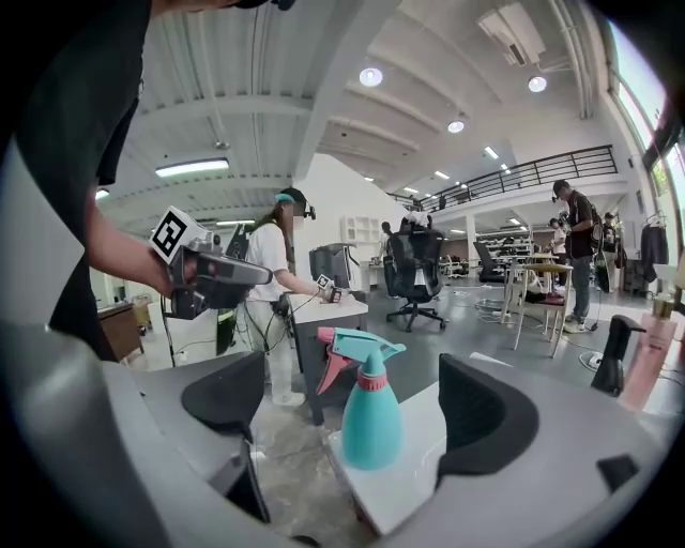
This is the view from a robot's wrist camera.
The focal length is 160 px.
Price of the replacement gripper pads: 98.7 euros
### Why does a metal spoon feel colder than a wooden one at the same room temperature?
Metal conducts heat away from your hand faster than wood does.

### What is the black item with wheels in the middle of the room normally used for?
It is an office chair, used for sitting at a desk.

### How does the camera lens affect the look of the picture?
Wide fisheye distortion with dark corners

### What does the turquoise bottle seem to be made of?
Plastic

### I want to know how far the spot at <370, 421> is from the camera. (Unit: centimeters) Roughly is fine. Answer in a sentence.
It's 14cm away.

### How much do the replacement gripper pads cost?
The replacement gripper pads cost 98.7 euros.

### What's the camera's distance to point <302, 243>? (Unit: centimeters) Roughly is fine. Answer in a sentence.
It's about 303cm away.

